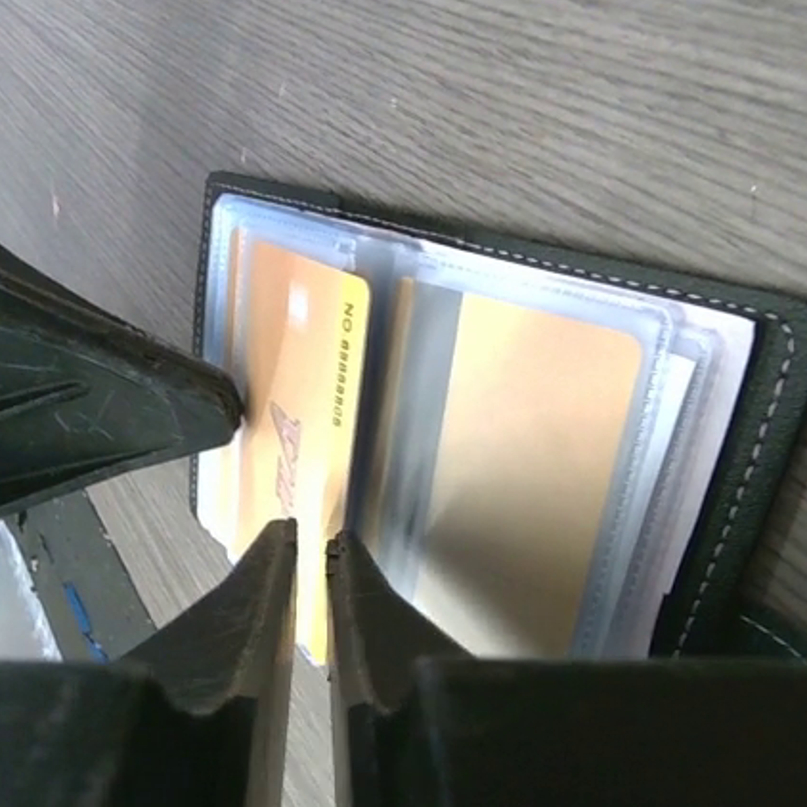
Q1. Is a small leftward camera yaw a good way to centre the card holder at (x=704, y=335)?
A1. no

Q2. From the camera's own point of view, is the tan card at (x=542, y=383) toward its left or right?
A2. right

